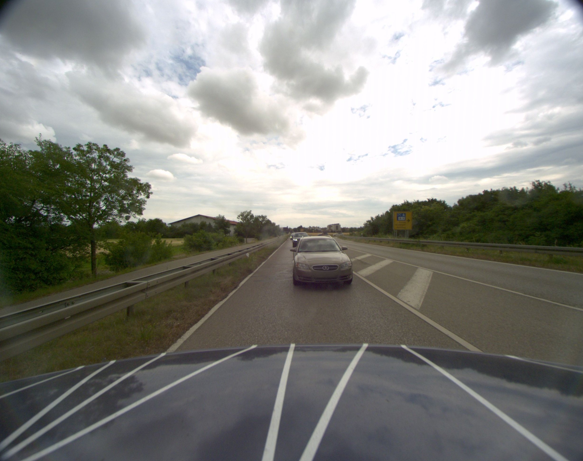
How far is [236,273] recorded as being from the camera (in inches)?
319

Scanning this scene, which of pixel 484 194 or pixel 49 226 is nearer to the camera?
pixel 49 226

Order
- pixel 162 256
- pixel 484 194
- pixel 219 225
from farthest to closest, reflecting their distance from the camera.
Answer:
1. pixel 219 225
2. pixel 484 194
3. pixel 162 256

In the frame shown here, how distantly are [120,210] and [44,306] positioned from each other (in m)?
6.11

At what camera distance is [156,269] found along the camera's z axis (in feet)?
37.1

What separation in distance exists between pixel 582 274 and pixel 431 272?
4.14 m

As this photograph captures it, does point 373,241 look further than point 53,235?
Yes

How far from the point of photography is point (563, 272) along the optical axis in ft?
23.6

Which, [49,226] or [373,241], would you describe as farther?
[373,241]

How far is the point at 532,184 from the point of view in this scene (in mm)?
22180

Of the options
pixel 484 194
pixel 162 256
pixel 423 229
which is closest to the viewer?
pixel 162 256

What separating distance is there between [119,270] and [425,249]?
1980cm

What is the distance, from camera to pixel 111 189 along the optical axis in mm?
10518

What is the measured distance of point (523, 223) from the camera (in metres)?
18.0

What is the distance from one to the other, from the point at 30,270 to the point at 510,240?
29129 millimetres

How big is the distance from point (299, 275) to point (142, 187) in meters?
9.62

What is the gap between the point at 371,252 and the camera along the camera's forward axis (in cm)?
1633

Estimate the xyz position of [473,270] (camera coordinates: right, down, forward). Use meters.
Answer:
(7.10, 1.58, 8.31)

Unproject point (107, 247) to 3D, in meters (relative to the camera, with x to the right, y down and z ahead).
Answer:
(-9.25, 0.87, 10.87)

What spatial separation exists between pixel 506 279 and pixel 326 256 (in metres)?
5.79

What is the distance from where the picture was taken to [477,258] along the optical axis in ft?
35.2

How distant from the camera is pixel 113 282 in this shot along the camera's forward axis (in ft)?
27.2

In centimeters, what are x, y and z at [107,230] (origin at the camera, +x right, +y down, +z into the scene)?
(-954, 1, 1125)
